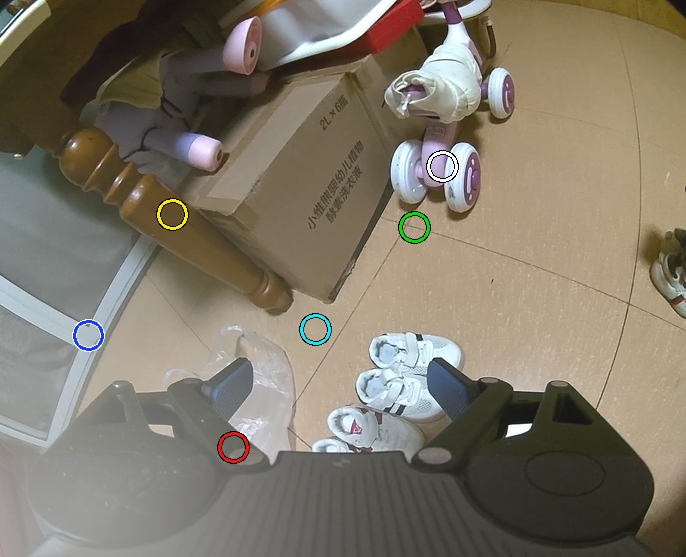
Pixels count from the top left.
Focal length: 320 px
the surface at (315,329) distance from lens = 65.4 cm
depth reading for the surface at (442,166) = 56.0 cm
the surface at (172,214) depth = 44.3 cm
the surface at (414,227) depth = 66.0 cm
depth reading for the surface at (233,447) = 6.3 cm
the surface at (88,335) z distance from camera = 106.0 cm
